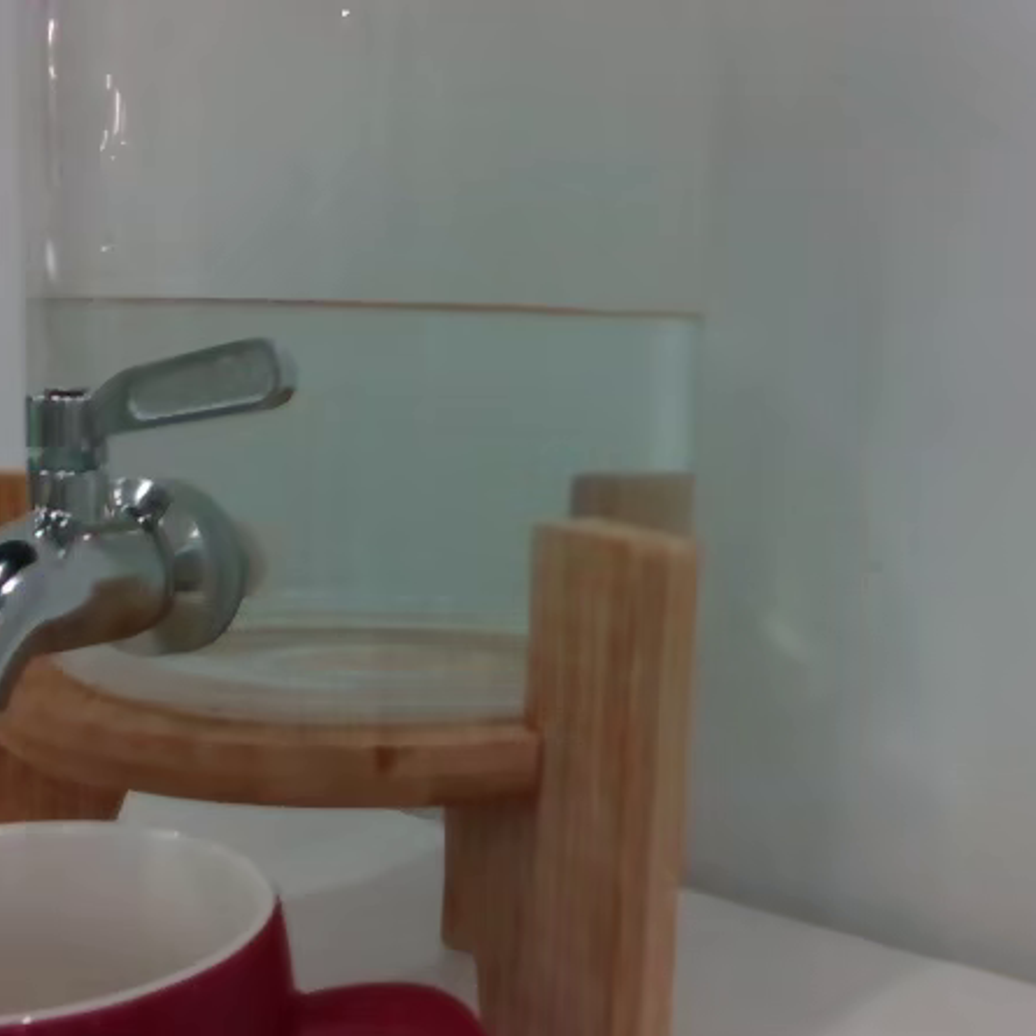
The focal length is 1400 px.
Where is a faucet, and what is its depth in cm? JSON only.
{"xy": [133, 559], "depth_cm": 24.9}
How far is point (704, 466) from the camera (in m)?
0.442
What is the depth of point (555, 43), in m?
0.265
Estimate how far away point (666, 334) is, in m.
0.285
